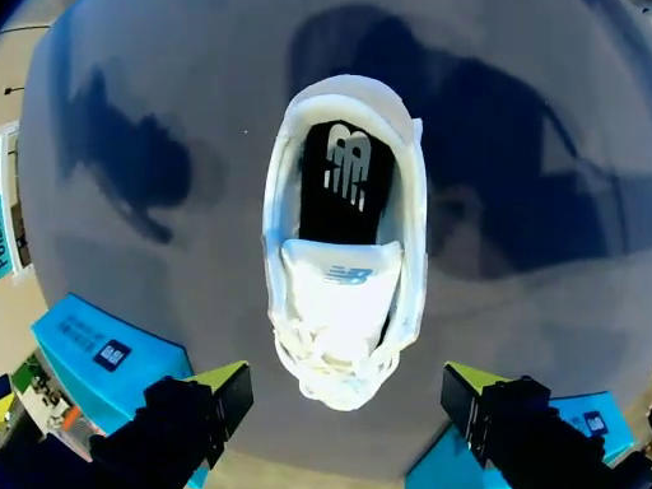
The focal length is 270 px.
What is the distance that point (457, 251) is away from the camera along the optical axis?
0.713 ft

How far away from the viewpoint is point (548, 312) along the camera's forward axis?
0.217 metres

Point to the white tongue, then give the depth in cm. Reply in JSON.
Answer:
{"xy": [339, 278], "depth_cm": 13.6}

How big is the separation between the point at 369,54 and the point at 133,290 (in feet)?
1.332

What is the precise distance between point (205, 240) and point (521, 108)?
32.2cm

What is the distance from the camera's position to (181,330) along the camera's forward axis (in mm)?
320

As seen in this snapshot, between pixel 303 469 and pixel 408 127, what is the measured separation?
2.079 ft

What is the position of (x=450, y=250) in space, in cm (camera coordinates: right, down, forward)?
(10.8, 0.4, 21.9)

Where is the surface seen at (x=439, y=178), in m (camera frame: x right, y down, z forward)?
(0.091, -0.055, 0.200)

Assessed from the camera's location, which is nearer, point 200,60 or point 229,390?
point 229,390

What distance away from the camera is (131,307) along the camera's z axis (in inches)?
13.03

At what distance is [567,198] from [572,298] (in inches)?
4.80

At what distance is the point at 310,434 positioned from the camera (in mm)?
361

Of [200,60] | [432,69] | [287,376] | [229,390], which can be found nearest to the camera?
[229,390]

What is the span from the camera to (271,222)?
147mm

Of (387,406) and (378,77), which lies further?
(387,406)

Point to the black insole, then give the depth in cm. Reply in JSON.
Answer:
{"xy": [344, 176], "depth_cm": 17.3}

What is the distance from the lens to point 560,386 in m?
0.247

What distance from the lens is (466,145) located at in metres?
0.186
